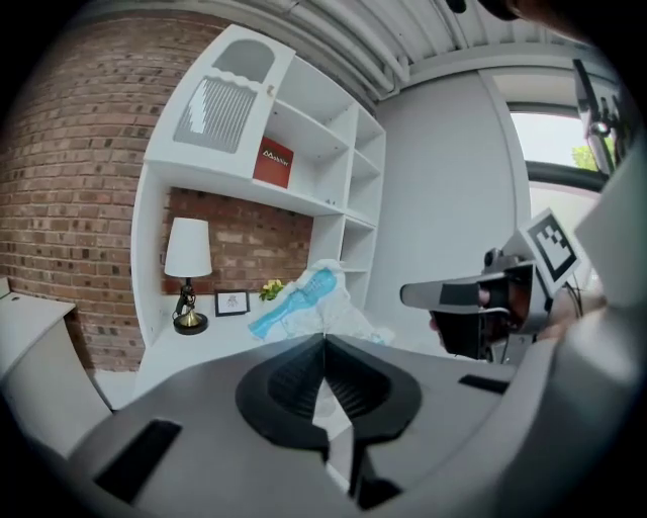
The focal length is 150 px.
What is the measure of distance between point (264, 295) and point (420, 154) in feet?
4.806

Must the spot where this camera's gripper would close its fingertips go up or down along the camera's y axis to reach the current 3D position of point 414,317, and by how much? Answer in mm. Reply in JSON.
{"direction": "down", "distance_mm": 385}

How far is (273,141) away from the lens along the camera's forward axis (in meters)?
0.550

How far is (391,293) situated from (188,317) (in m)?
1.259

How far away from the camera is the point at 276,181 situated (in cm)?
60.7

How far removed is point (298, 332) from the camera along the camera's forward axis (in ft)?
0.372

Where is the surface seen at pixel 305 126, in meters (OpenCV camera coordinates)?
(-0.071, -0.539, 0.514)

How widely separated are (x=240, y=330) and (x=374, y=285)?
42.17 inches

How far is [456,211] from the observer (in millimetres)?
807

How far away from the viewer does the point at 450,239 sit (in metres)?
0.843

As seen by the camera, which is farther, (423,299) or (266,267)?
(266,267)

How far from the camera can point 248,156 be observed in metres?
0.360

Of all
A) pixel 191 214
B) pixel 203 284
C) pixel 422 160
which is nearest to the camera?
pixel 191 214

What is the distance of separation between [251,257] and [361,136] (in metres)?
1.037

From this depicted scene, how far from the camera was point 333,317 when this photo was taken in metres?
0.123

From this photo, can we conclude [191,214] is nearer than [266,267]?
Yes

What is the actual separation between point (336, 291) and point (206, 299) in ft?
2.204

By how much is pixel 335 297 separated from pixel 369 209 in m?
0.861

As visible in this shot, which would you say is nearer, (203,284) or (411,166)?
(203,284)

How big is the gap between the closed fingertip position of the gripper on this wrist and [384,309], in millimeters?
1243

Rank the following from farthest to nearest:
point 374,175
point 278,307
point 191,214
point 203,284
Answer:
point 374,175
point 203,284
point 191,214
point 278,307

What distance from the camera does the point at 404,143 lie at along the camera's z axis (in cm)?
103.4

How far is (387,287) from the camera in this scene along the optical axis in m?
1.176

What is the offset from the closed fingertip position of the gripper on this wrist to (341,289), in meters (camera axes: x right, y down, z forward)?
(0.008, -0.025, 0.023)

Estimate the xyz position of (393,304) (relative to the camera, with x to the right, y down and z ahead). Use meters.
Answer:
(0.562, 0.367, 1.130)

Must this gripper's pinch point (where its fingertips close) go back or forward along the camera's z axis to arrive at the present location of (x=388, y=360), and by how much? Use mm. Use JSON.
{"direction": "back", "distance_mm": 45}

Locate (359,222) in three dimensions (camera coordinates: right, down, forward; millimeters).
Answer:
(182, -181, 746)
